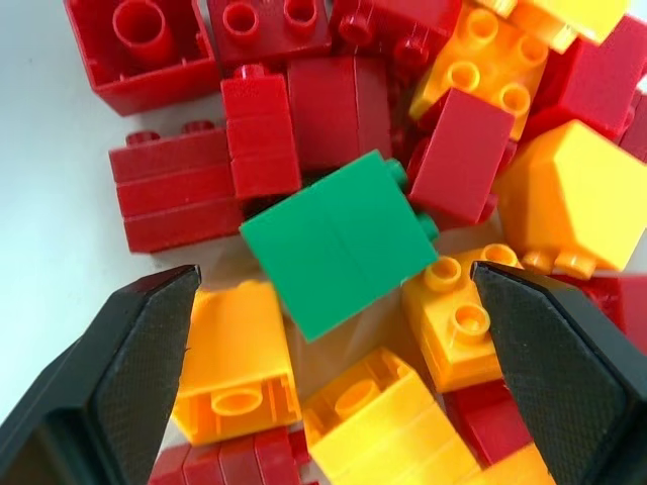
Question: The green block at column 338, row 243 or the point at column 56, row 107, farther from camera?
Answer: The point at column 56, row 107

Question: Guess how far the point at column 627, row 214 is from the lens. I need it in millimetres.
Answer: 99 millimetres

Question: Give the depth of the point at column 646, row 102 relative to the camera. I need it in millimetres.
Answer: 115 millimetres

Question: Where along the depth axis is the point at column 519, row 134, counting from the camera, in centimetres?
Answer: 10.6 centimetres

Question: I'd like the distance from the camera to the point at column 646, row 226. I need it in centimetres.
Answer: 9.9 centimetres

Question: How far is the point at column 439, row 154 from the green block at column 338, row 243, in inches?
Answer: 1.3 inches

